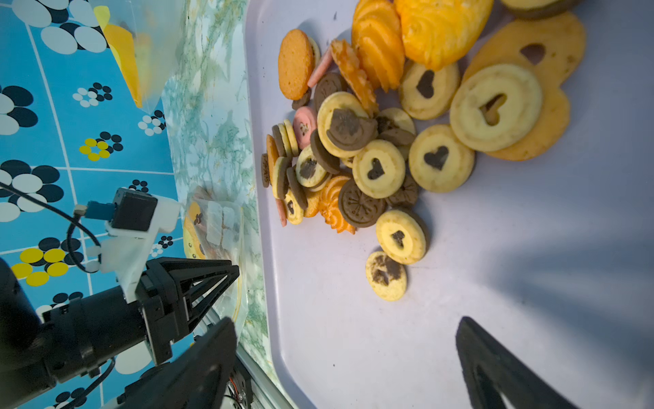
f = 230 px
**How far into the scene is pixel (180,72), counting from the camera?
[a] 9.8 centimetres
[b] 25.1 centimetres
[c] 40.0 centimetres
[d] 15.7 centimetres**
[c]

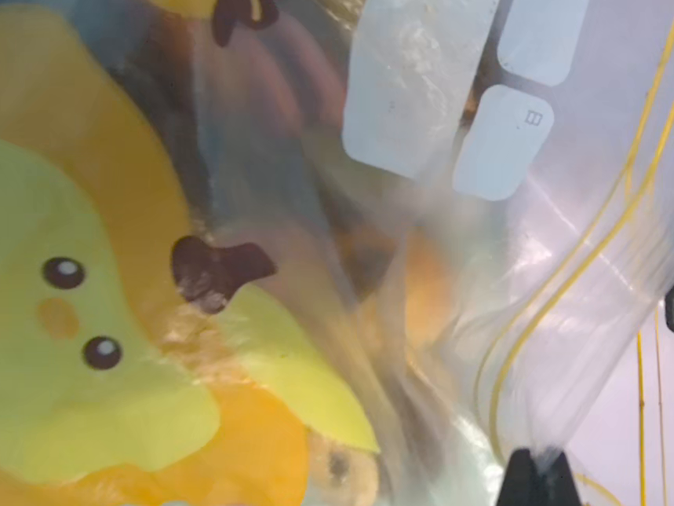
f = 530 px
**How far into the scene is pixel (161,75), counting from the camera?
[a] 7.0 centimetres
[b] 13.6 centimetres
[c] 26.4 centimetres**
[b]

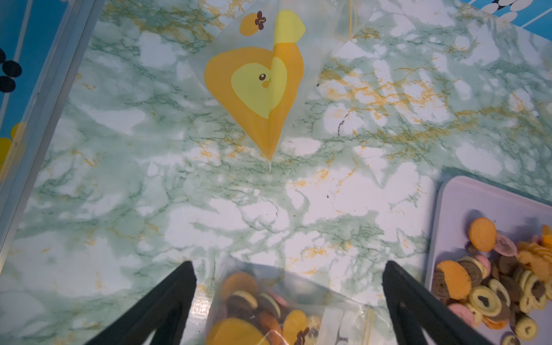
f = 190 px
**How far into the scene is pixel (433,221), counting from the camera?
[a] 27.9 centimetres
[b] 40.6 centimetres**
[a]

